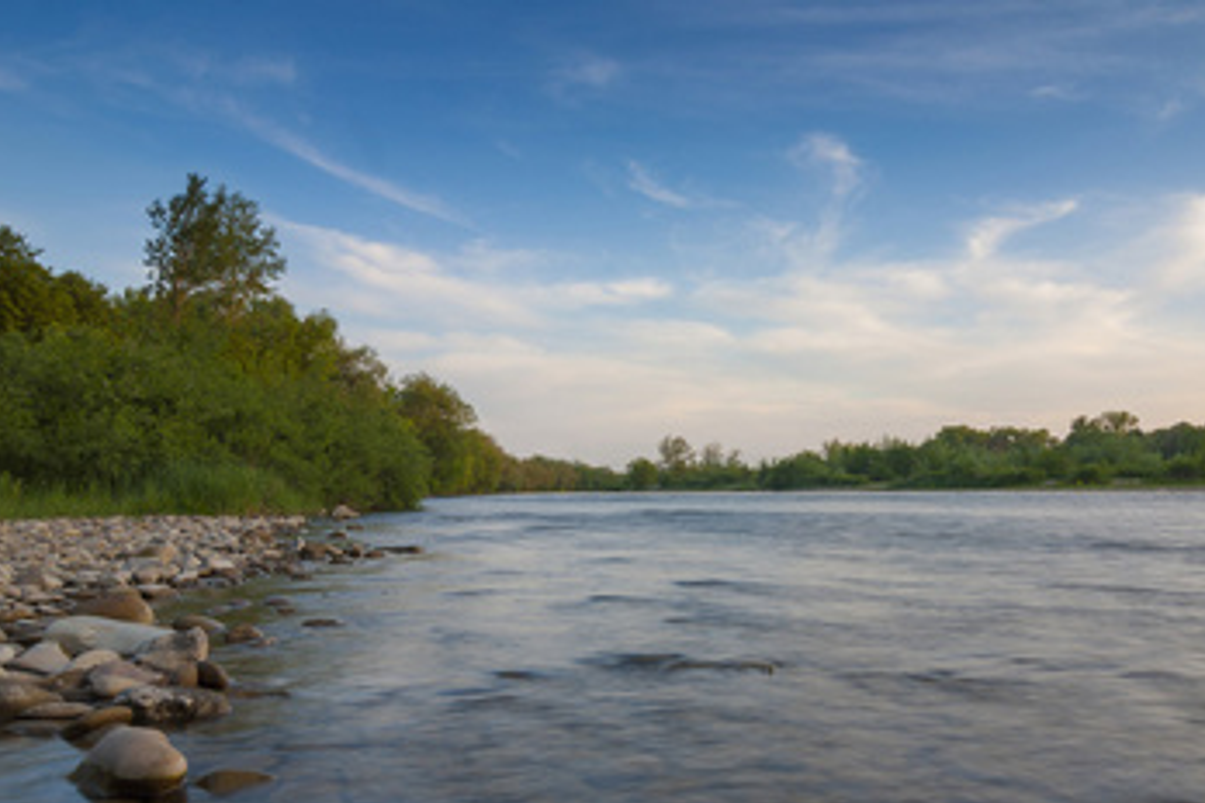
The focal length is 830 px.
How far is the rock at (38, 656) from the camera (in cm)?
489.5
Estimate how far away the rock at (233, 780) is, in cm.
333.6
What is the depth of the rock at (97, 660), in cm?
498.4
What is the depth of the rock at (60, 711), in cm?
412.5
